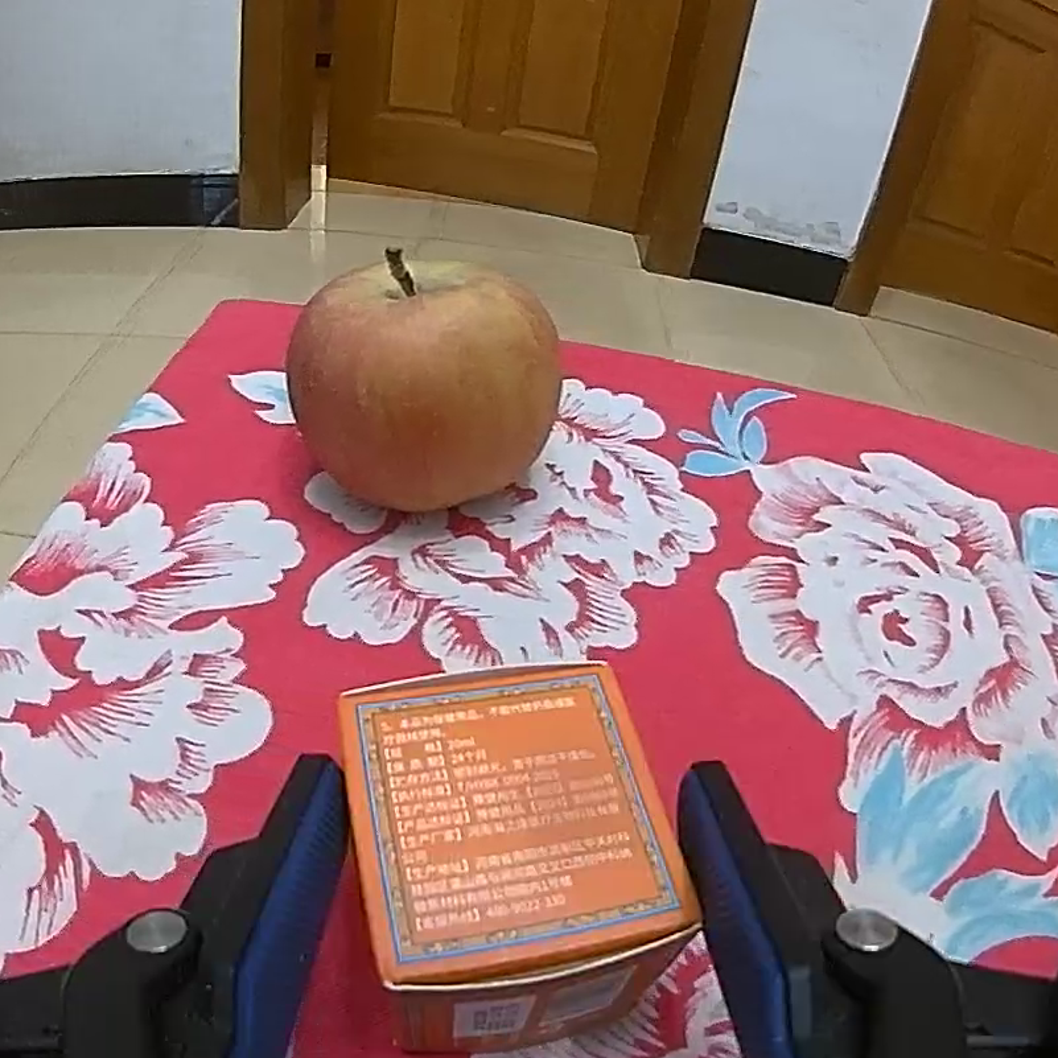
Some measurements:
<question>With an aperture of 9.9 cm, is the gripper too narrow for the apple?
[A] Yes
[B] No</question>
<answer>[B]</answer>
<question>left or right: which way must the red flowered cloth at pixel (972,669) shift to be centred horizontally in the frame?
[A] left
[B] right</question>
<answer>[A]</answer>
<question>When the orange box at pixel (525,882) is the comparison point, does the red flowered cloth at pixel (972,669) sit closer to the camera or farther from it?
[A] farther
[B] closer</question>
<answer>[A]</answer>
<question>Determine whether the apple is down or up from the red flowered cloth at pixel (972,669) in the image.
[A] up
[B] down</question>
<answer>[A]</answer>
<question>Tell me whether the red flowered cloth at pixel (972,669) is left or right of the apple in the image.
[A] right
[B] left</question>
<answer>[A]</answer>
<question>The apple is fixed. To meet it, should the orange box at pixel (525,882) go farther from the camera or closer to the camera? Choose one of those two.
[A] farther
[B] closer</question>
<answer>[A]</answer>
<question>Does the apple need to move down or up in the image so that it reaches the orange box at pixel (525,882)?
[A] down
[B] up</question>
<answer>[A]</answer>
